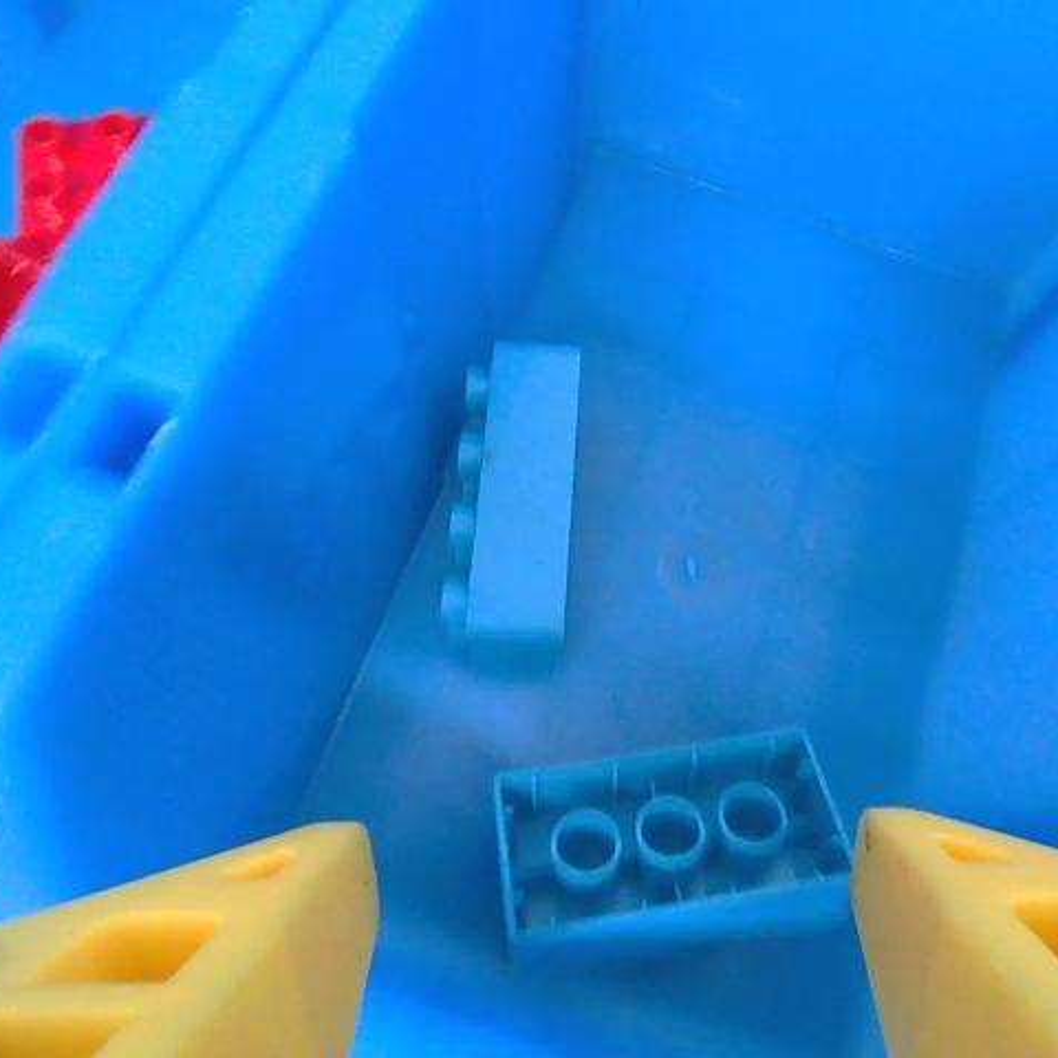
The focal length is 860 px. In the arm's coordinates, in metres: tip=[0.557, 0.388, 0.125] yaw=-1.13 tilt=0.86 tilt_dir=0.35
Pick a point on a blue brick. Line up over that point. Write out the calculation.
Blue brick: at (649, 854)
Where the gripper would land: (577, 876)
Offset right in the image ≈ 0.012 m
Offset up in the image ≈ 0.003 m
Image right, in the arm's axes = (cos(yaw), sin(yaw)) = (cos(-1.13), sin(-1.13)) = (0.427, -0.904)
Image up, in the arm's axes = (-sin(yaw), cos(yaw)) = (0.904, 0.427)
Move = offset right * image right + offset up * image up = 0.012 * (0.427, -0.904) + 0.003 * (0.904, 0.427) = (0.008, -0.010) m
Target = tip + move = (0.557, 0.388) + (0.008, -0.010) = (0.565, 0.378) m
Length of the move = sqrt(0.008^2 + (-0.010)^2) = 0.013 m
Lined up before moving (within 0.02 m)? 0.013 < 0.02, so yes
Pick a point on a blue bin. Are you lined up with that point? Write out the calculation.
Blue bin: at (922, 285)
Where the gripper would land: (577, 876)
Offset right in the image ≈ 0.096 m
Offset up in the image ≈ 0.150 m
Image right, in the arm's axes = (cos(yaw), sin(yaw)) = (cos(-1.13), sin(-1.13)) = (0.427, -0.904)
Image up, in the arm's axes = (-sin(yaw), cos(yaw)) = (0.904, 0.427)
Move = offset right * image right + offset up * image up = 0.096 * (0.427, -0.904) + 0.150 * (0.904, 0.427) = (0.177, -0.023) m
Target = tip + move = (0.557, 0.388) + (0.177, -0.023) = (0.734, 0.365) m
Length of the move = sqrt(0.177^2 + (-0.023)^2) = 0.178 m
Lined up (within 0.02 m)? 0.178 >= 0.02, so no
